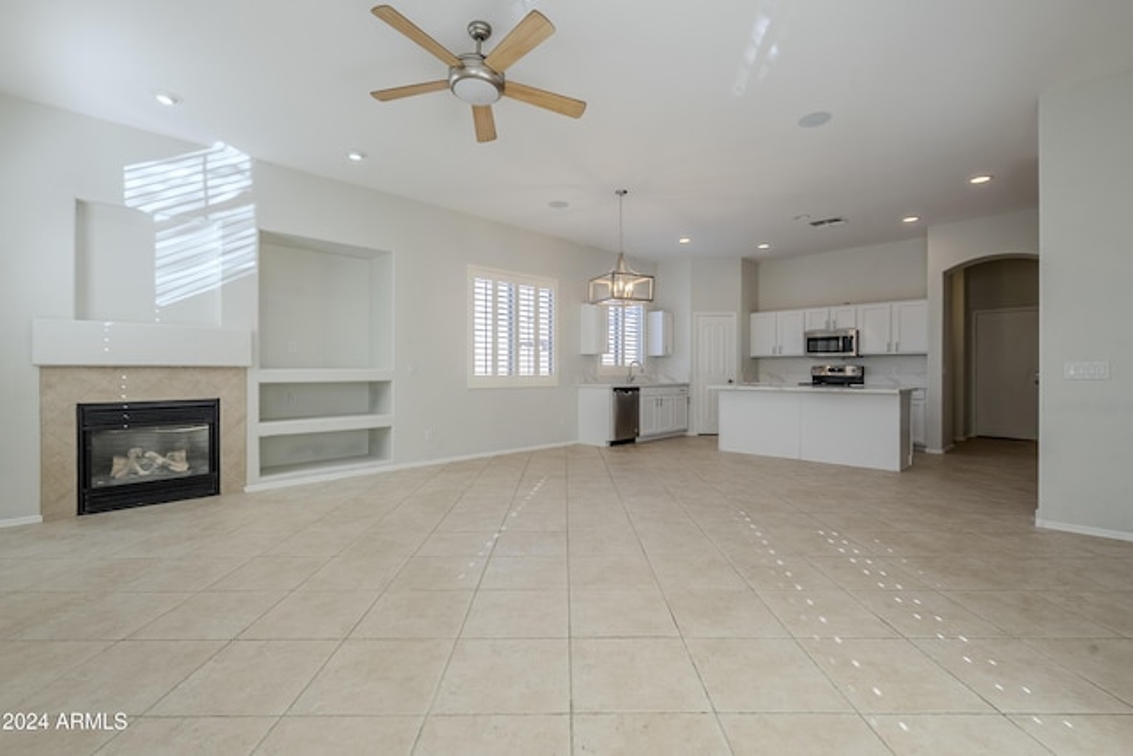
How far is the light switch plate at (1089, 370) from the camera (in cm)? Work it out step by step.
Endpoints: (1063, 370), (1109, 370)
True span ≈ 32.8 cm
Span in the image = 1109 - 1063 = 46 px
Focal length ≈ 480 px
Depth = focal length × true span / span in the image = 480 × 32.8 / 46 = 342.3 cm
